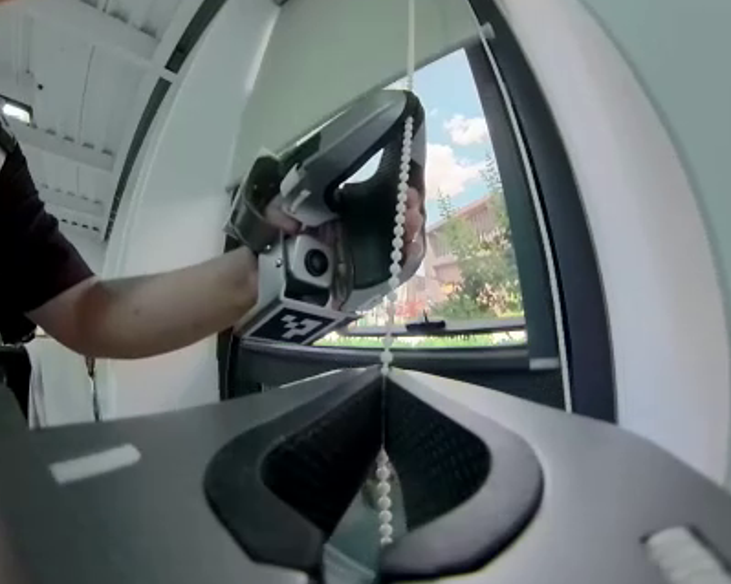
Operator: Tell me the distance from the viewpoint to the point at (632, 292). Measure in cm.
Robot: Seen from the camera, the point at (632, 292) lies at a depth of 18.1 cm.
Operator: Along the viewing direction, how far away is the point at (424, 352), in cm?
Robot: From where the picture was taken, the point at (424, 352) is about 36.6 cm away.
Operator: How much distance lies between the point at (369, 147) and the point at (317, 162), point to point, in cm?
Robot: The point at (369, 147) and the point at (317, 162) are 3.5 cm apart.
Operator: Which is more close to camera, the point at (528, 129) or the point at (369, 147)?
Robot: Between the point at (528, 129) and the point at (369, 147), the one closer to the camera is the point at (369, 147).
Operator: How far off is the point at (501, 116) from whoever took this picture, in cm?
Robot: From the viewpoint of this photo, the point at (501, 116) is 29.4 cm away.
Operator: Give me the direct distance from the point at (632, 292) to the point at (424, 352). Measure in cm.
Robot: Measured in 3D, the distance from the point at (632, 292) to the point at (424, 352) is 25.1 cm.
